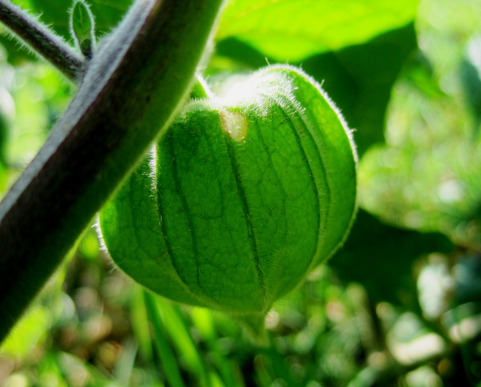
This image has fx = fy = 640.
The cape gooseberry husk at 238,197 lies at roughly 7.7cm from the camera.
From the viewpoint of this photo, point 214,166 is 7.7cm away.
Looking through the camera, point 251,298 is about 8.2cm away.
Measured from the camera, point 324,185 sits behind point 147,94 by 2.2cm.
